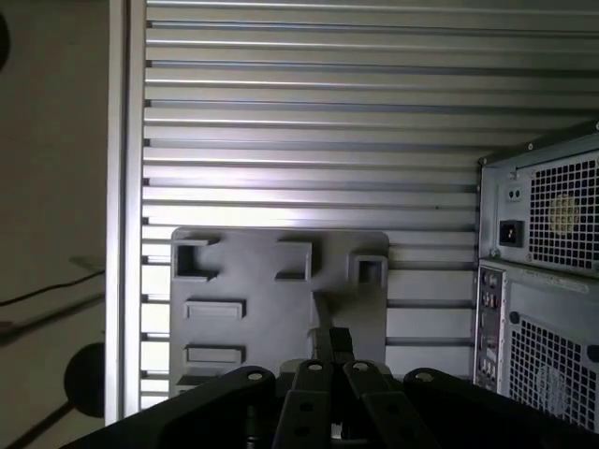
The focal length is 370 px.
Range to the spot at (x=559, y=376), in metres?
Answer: about 0.252 m
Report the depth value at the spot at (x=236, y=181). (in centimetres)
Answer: about 37.5 cm
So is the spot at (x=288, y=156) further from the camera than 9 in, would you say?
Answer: yes
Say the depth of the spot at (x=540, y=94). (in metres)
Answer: about 0.370 m
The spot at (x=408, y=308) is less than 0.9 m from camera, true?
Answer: yes
